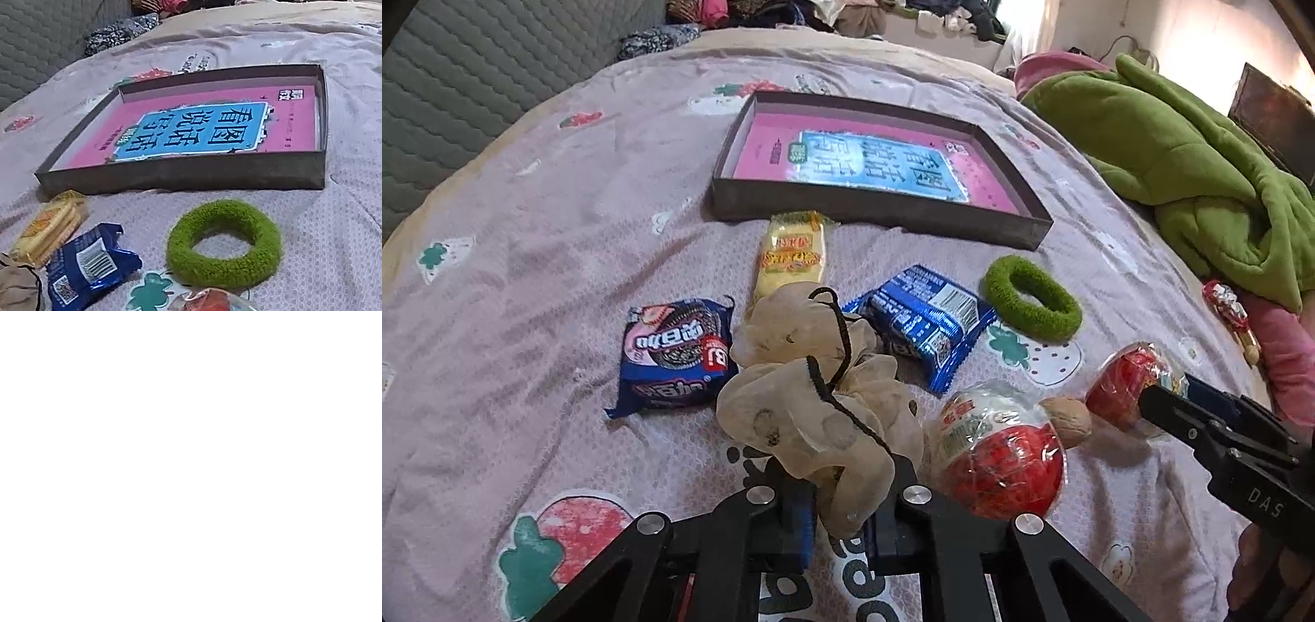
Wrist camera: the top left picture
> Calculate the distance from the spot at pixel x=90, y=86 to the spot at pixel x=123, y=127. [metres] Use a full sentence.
The estimated distance from the spot at pixel x=123, y=127 to the spot at pixel x=90, y=86 is 0.293 m.
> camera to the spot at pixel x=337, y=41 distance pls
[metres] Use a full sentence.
The spot at pixel x=337, y=41 lies at roughly 0.619 m from the camera.
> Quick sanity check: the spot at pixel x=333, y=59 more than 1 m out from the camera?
No
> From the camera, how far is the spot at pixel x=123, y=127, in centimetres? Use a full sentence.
The spot at pixel x=123, y=127 sits 46.4 cm from the camera.
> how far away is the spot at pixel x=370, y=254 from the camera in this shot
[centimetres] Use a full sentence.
The camera is separated from the spot at pixel x=370, y=254 by 18.8 cm.
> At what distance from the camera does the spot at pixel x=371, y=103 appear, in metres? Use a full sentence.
From where the picture was taken, the spot at pixel x=371, y=103 is about 0.380 m away.
